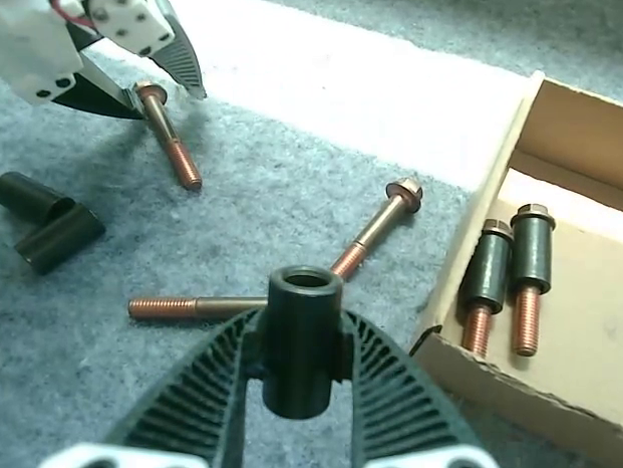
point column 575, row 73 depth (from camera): 30.4 centimetres
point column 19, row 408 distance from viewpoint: 18.1 centimetres
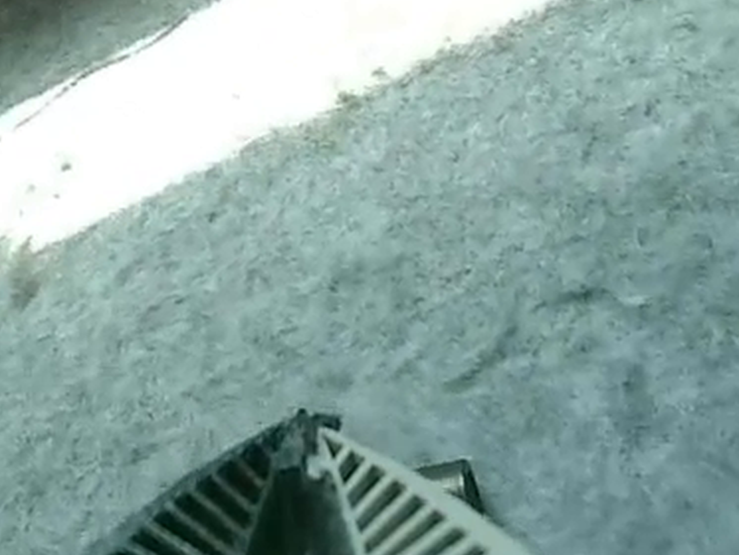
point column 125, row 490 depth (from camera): 23.4 centimetres
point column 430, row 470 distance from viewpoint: 19.8 centimetres
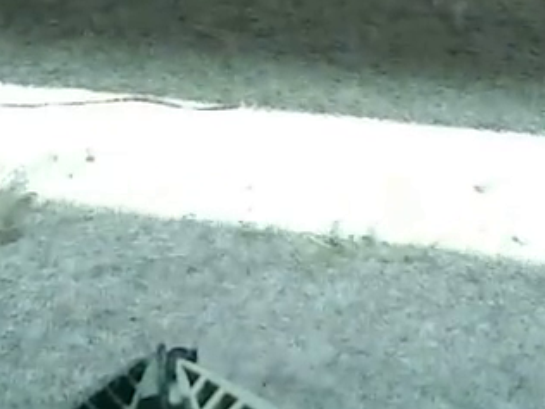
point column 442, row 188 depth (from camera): 32.4 centimetres
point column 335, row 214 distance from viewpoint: 30.4 centimetres
